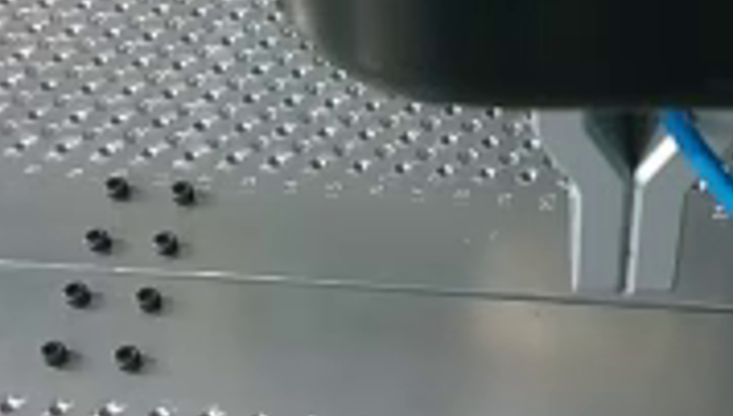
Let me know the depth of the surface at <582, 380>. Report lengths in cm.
That's 50.8 cm.
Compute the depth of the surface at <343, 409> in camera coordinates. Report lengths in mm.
The surface at <343, 409> sits about 510 mm away.
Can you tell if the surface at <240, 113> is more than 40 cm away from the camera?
Yes.
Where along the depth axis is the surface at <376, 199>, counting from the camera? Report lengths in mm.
Looks like 580 mm.
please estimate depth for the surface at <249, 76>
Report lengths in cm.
Depth: 64.0 cm.
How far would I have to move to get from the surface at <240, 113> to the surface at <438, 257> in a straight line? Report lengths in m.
My estimate is 0.133 m.
